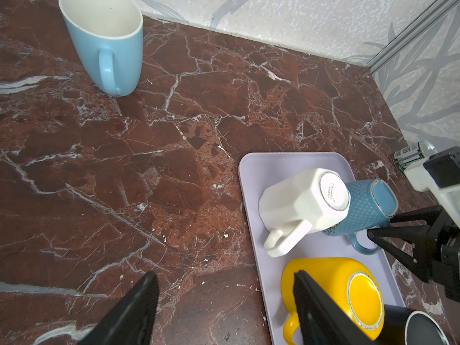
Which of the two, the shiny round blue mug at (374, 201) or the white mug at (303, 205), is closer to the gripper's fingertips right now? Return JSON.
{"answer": "white mug"}
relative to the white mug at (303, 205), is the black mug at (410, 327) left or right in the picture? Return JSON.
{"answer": "right"}
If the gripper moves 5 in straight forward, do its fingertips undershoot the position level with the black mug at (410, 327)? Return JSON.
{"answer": false}
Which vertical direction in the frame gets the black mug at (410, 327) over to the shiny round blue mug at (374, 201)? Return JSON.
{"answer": "up"}
